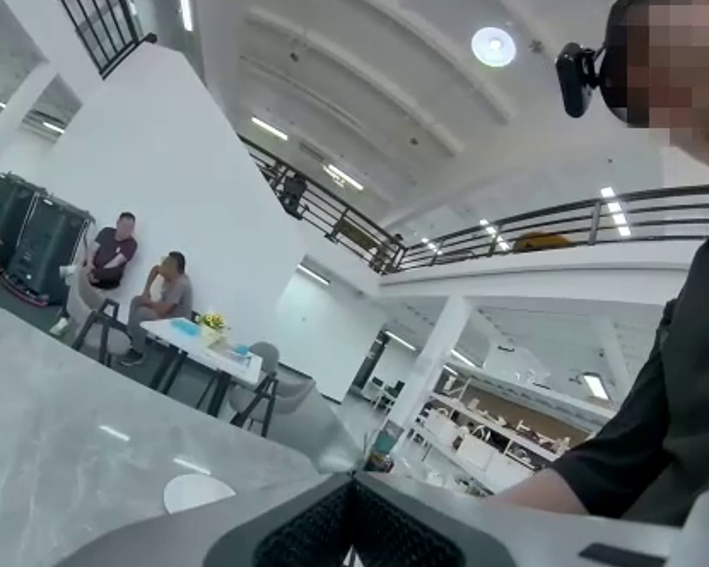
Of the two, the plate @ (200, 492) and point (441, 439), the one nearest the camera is the plate @ (200, 492).
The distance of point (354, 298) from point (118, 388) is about 5.6 m.
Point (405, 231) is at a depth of 6.5 m.
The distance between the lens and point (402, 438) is 2.6 m.
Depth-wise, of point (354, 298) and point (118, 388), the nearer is point (118, 388).
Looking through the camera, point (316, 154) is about 6.7 m away.
